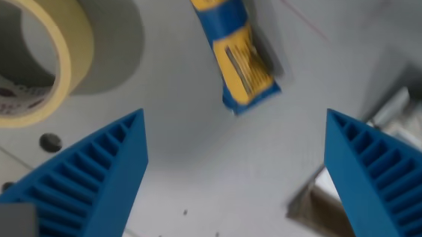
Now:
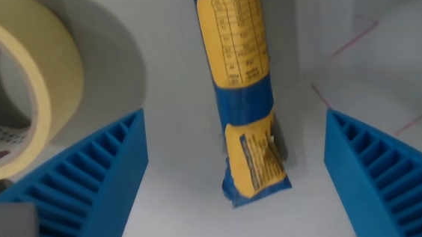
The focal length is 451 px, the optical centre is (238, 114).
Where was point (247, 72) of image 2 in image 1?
out of view
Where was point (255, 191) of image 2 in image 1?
[248, 96]
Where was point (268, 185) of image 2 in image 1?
[260, 90]
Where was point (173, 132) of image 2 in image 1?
[174, 65]
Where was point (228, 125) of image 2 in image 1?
[214, 41]
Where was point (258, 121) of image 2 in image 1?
[236, 32]
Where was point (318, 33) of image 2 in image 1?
out of view
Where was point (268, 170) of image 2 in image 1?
[256, 75]
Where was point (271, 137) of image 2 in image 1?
[253, 48]
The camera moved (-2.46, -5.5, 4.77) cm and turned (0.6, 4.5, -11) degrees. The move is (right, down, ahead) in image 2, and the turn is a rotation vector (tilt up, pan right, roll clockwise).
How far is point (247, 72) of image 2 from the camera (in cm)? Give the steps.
In image 1: out of view, so can't triangulate
Estimated depth ≈ 23.1 cm
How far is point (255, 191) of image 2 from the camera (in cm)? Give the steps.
In image 1: (248, 96)
Lens distortion: small
With the camera's turn undone = (248, 96) rotated by (-0.6, -4.5, 11) degrees = (216, 100)
Shift in y = 100 - 191 = -91 px
Pixels from centre = 100 - 114 = -14 px
Depth = (focal length * move down - pixels from centre * move ahead) / shift = (451 * (-5.5) - (-14) * 4.77) / (-91) = (-2480.5 - (-66.78)) / (-91) = -2413.72 / (-91) = 26.5 cm
